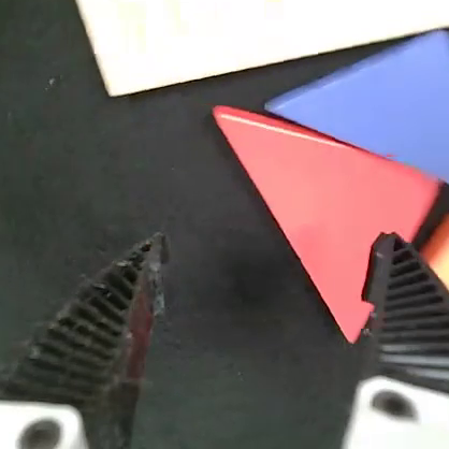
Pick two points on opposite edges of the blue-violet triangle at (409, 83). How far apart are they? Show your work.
True span ≈ 3.4 cm
Endpoints: (380, 155), (430, 33)
Span in pixels = √((430 - 380)² + (155 - 33)²) = 132 px
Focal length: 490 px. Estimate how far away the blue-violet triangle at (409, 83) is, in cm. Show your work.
Distance from the camera = focal length × true span / span in pixels = 490 × 3.4 / 132 = 12.6 cm
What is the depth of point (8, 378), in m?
0.083
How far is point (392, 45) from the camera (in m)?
0.133
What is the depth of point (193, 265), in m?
0.171
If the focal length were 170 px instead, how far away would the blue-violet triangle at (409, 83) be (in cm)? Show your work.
Distance from the camera = focal length × true span / span in pixels = 170 × 3.4 / 132 = 4.4 cm
